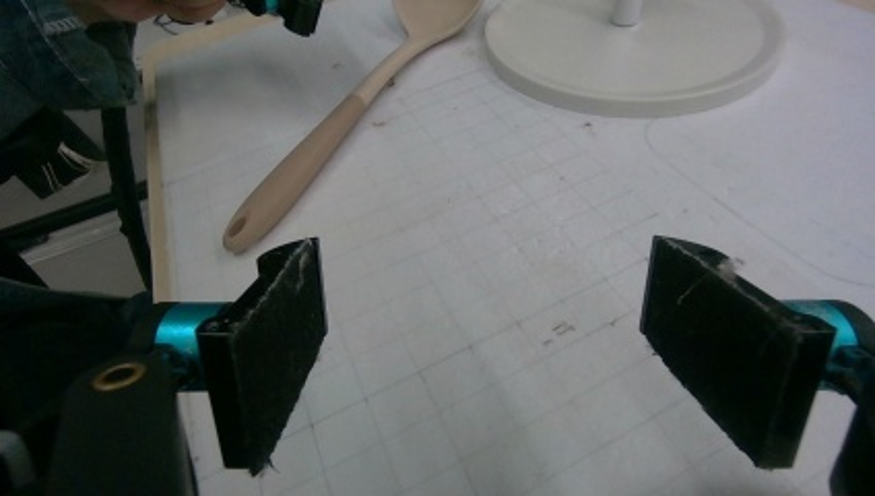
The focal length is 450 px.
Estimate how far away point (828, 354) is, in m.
0.063
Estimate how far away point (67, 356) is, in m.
0.267
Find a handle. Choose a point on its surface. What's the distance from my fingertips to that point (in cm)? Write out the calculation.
Where the fingertips would meet: at (473, 273), depth ≈ 11.2 cm
Handle: at (269, 203), depth ≈ 24.8 cm
Ahead = object depth - fingertip depth = 24.8 - 11.2 = 13.6 cm
Right of the fingertips ≈ -10.2 cm
Down from the fingertips ≈ -3.1 cm
Distance = √(ahead² + right² + down²) = √(13.6² + (-10.2)² + (-3.1)²) = 17.3 cm
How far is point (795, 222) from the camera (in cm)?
21.5
